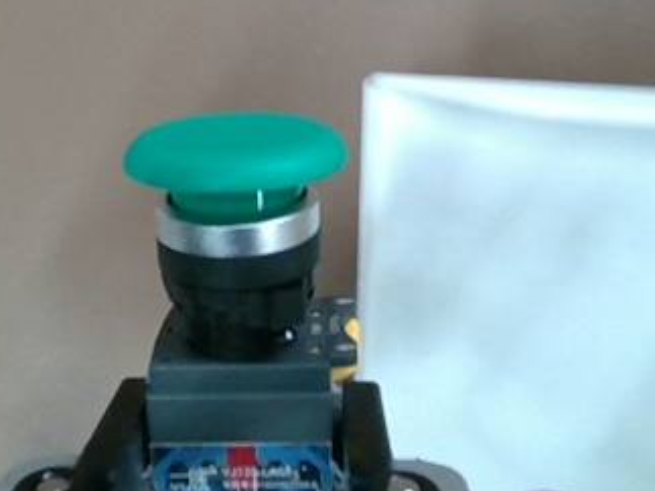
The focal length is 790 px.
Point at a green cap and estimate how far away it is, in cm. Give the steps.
Pixel: (230, 169)
Endpoints: (124, 167), (341, 167)
Span in the image = 341 - 124 = 217 px
True span ~ 3.9 cm
Distance = focal length * true span / span in the image = 790 * 3.9 / 217 = 14.2 cm
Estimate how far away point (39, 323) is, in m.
0.509
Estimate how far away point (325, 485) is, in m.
0.141
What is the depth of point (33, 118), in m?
0.473
